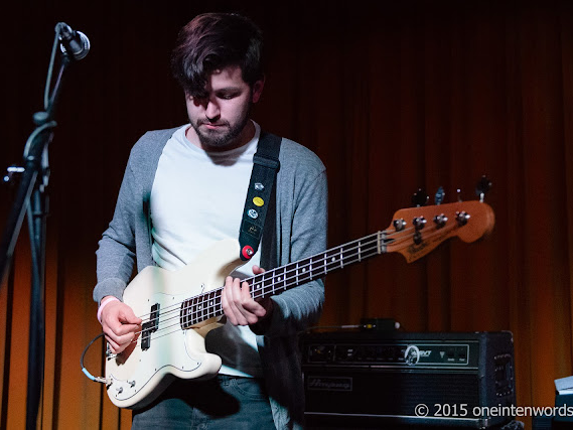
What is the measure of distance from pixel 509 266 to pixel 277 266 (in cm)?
244

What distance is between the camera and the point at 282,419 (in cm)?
153

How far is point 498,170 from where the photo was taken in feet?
12.8

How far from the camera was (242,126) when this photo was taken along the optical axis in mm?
1742

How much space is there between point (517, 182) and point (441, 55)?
99 centimetres

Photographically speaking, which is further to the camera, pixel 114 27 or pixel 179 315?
pixel 114 27

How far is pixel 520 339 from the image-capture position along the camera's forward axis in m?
3.70

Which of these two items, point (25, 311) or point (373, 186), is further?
point (373, 186)

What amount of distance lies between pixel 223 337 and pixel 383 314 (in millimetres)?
2688

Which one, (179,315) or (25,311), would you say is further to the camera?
(25,311)

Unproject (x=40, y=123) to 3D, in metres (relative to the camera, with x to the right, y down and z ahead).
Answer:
(-0.44, -0.16, 1.16)

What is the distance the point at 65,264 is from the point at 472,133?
2.55m

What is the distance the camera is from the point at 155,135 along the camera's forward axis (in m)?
1.91

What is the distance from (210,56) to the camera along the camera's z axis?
1733 mm

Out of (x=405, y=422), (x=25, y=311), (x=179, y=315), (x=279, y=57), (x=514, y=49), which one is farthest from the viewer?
(x=279, y=57)

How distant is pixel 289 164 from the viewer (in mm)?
1756

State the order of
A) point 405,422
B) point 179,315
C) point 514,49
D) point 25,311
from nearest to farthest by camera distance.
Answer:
point 179,315
point 405,422
point 25,311
point 514,49

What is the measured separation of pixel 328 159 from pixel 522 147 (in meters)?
1.32

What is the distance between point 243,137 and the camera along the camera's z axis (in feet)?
5.95

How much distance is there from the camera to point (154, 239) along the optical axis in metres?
1.80

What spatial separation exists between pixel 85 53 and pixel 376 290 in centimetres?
319

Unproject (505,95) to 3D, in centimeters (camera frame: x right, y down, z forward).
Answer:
(135, -74, 394)

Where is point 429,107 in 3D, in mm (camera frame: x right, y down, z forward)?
(932, -702, 4170)
